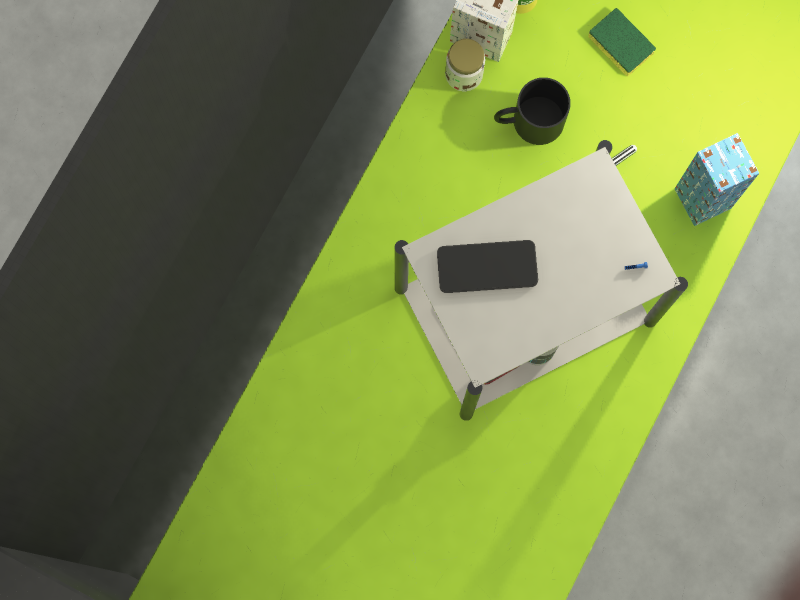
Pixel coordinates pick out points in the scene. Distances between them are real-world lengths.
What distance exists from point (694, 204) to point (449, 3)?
3.873 ft

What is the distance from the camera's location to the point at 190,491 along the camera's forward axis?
2676 millimetres

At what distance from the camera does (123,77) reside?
2.210 metres

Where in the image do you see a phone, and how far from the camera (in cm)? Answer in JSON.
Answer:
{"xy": [487, 266], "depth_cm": 243.7}

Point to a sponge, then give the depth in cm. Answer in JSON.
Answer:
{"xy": [621, 42], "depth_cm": 280.0}

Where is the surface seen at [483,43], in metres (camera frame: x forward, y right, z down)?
(2.765, 0.139, -0.426)

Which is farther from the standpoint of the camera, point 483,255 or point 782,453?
point 782,453

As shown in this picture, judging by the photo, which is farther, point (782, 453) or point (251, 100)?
point (782, 453)

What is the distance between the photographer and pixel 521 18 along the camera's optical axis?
283.5 cm

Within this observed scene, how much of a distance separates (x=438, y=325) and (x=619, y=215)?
40.7 cm

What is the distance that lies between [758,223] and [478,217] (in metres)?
1.328

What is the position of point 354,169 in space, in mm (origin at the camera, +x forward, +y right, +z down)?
(3632, -99, -285)

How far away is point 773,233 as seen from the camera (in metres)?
3.607

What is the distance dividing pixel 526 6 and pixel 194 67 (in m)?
0.634

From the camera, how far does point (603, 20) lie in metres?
2.807

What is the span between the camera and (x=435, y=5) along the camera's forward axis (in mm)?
3706

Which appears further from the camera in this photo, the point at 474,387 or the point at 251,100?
the point at 251,100

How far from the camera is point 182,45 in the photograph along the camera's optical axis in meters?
2.361

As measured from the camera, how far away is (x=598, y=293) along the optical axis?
2.438m
